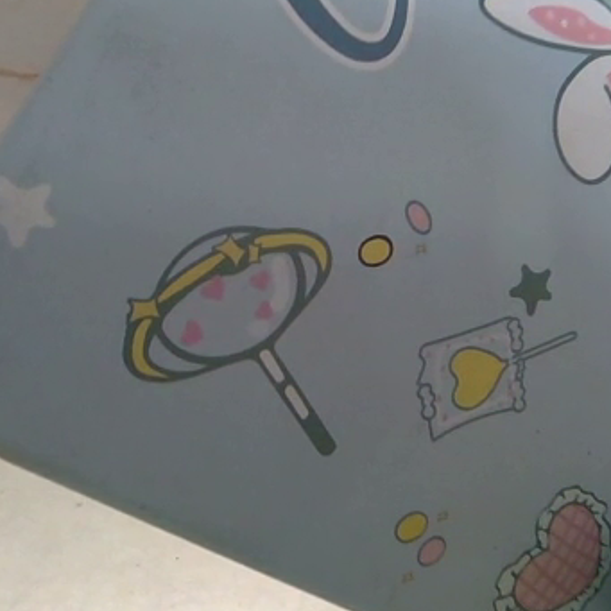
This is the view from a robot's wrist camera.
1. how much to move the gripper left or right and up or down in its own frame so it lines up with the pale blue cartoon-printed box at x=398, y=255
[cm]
1.5 centimetres to the right / 3.8 centimetres up.
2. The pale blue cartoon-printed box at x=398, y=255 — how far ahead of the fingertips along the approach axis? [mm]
~19 millimetres.
